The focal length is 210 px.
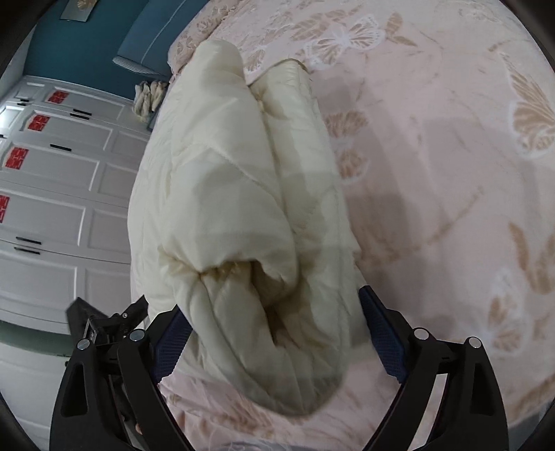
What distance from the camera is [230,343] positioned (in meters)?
0.07

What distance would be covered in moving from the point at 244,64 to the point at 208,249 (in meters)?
0.42

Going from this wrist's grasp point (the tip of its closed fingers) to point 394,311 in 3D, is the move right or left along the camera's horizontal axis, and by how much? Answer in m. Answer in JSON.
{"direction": "right", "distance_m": 0.052}

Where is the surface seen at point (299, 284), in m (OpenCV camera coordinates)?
(0.009, 0.021, 0.089)

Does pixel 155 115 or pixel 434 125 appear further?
pixel 155 115

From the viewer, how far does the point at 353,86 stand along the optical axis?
5.88 inches

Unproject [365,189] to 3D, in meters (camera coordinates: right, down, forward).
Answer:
(0.057, -0.029, 0.133)

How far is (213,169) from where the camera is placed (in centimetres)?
7.6

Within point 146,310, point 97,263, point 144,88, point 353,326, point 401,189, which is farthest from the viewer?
point 144,88

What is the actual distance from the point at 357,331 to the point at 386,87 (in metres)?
0.17

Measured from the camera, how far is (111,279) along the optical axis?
973 mm

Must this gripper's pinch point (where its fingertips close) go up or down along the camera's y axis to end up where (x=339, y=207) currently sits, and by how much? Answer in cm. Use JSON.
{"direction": "up", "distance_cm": 4.8}

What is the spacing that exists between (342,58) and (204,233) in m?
0.22

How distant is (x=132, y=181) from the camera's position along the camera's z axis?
1307 mm

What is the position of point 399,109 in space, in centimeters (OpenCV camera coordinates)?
(8.8, -9.0, 11.9)

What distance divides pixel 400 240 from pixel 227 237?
98mm

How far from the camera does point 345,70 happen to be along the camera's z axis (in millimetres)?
157

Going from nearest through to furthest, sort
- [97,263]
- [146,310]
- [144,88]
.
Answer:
[146,310], [97,263], [144,88]

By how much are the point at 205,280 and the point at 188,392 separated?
12.50 inches

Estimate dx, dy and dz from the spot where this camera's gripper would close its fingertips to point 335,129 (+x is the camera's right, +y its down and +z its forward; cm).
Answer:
(4.5, -12.1, 2.8)

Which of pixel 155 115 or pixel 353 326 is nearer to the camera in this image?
pixel 353 326

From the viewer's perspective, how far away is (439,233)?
9.6 cm

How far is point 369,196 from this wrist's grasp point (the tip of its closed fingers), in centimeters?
8.4

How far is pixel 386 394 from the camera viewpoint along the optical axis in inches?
3.71

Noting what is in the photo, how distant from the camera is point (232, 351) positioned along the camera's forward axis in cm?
7.1

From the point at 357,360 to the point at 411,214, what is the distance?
9.7cm
